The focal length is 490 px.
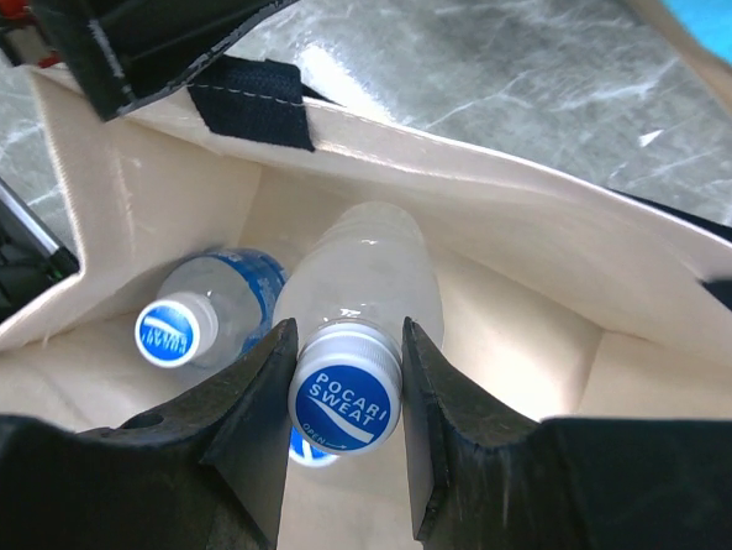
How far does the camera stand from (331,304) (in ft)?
0.532

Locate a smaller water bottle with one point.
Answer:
(178,326)

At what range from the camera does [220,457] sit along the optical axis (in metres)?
0.071

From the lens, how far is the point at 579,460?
3.2 cm

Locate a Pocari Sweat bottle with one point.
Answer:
[359, 268]

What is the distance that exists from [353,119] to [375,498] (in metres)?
0.204

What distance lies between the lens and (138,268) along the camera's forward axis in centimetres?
19.9

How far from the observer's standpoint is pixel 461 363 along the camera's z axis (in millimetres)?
409

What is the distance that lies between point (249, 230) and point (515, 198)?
0.265m

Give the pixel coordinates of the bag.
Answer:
(517, 256)

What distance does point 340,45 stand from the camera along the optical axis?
1.296 feet

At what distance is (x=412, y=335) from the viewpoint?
0.415ft

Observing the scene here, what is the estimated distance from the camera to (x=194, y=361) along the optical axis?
0.234m

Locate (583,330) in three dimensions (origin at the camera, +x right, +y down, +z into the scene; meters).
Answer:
(0.176, 0.045, 0.392)

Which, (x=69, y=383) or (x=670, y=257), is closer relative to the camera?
(x=670, y=257)

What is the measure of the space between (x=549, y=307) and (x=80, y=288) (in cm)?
33.8

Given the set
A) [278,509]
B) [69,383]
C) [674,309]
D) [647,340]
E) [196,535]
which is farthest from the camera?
[647,340]

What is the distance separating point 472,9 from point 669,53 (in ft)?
0.522

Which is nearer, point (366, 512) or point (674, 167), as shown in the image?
point (366, 512)

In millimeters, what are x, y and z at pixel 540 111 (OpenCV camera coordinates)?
(140, -131, 389)
